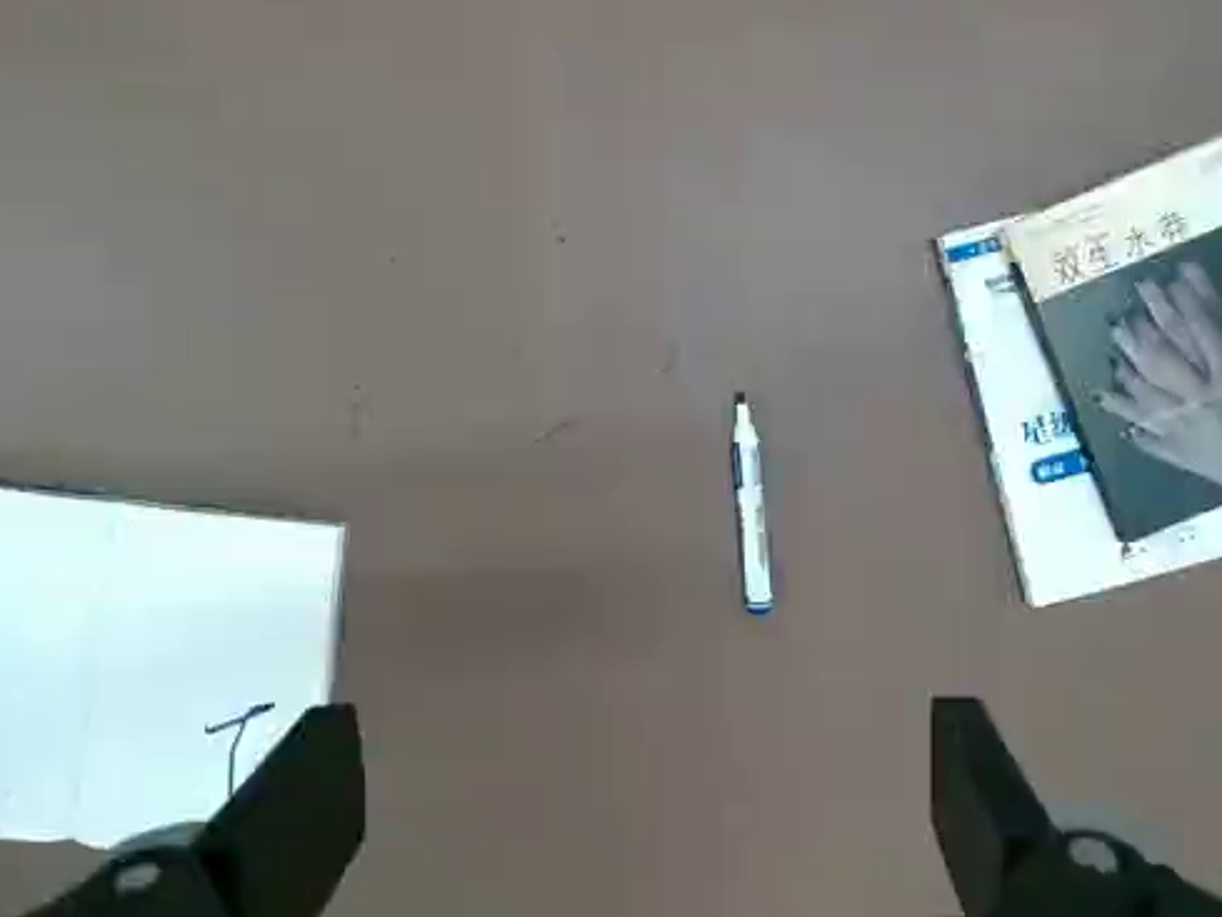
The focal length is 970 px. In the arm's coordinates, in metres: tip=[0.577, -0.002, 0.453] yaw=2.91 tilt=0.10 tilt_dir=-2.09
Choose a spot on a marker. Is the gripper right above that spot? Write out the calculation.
Marker: at (750, 505)
Spot straight below the gripper: (677, 439)
Offset right in the image ~ 0.045 m
Offset up in the image ~ -0.042 m
Image right, in the arm's axes = (cos(yaw), sin(yaw)) = (cos(2.91), sin(2.91)) = (-0.973, 0.230)
Image up, in the arm's axes = (-sin(yaw), cos(yaw)) = (-0.230, -0.973)
Move = offset right * image right + offset up * image up = 0.045 * (-0.973, 0.230) + (-0.042) * (-0.230, -0.973) = (-0.034, 0.051) m
Target = tip + move = (0.577, -0.002) + (-0.034, 0.051) = (0.543, 0.049) m
Distance to move = sqrt((-0.034)**2 + 0.051**2) = 0.061 m
Lined up (within 0.02 m)? 0.061 >= 0.02, so no
